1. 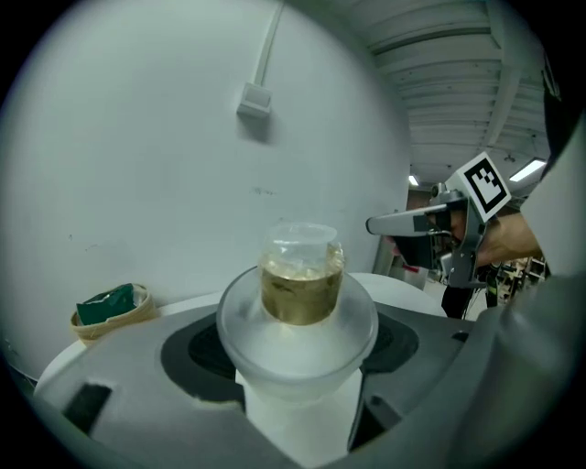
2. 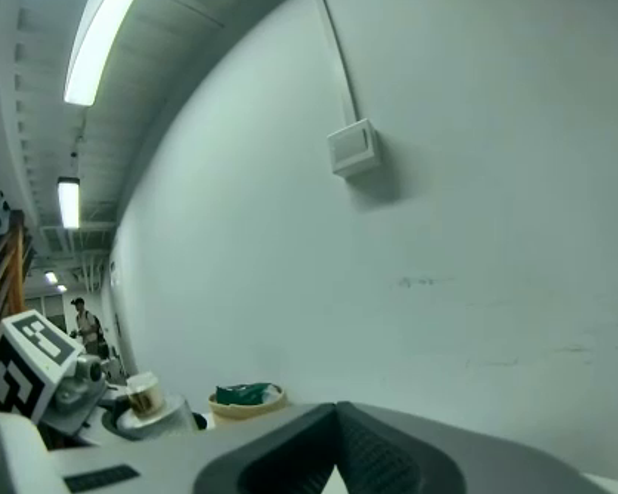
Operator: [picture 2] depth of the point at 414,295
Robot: 14.1 inches from the camera.
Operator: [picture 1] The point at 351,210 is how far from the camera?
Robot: 28.2 inches, roughly.
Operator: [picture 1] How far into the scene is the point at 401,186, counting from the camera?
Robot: 48.1 inches from the camera.
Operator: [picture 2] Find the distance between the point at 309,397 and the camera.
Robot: Maybe 19.3 inches.
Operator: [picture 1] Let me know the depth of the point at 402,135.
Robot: Maybe 42.2 inches.
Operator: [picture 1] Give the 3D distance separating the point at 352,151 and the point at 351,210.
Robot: The distance is about 12.3 inches.
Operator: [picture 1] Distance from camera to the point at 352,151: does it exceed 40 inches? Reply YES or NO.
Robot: NO
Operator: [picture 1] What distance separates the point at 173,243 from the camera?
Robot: I'd say 11.6 inches.
